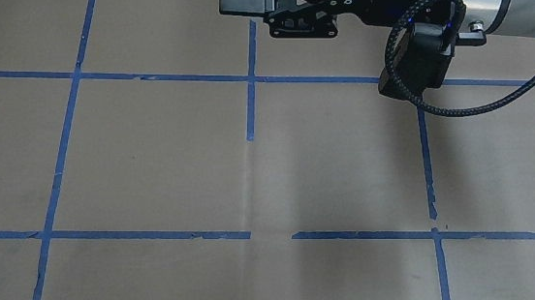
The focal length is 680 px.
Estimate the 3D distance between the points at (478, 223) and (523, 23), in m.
0.389
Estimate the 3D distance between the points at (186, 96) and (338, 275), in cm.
33.1
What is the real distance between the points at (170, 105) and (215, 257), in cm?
23.5
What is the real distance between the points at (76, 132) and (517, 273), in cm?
60.5
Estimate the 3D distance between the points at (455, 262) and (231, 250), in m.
0.281
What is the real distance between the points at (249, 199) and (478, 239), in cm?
29.8
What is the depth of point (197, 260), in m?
0.834
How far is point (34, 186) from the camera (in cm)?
87.2
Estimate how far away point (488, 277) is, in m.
0.839
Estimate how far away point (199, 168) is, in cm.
89.7
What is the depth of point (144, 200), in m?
0.871
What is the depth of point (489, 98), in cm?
98.4
